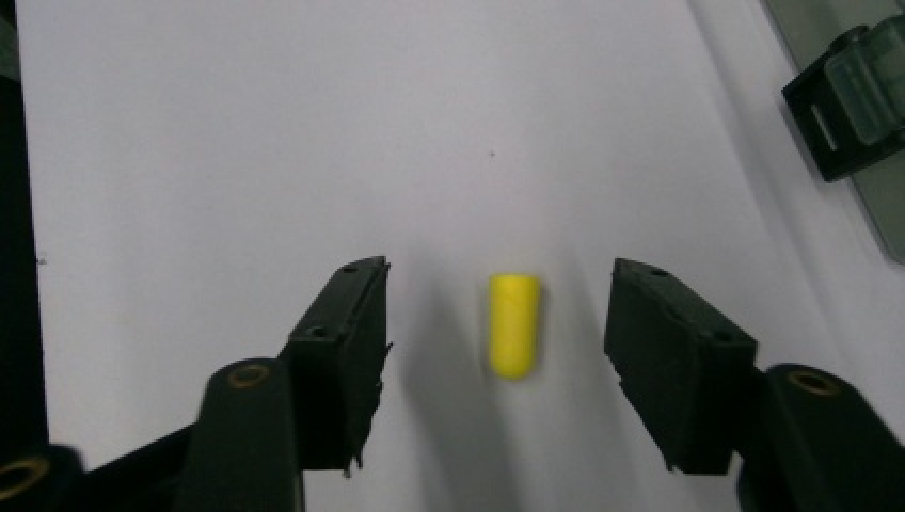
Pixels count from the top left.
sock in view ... N
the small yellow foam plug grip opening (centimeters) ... 1
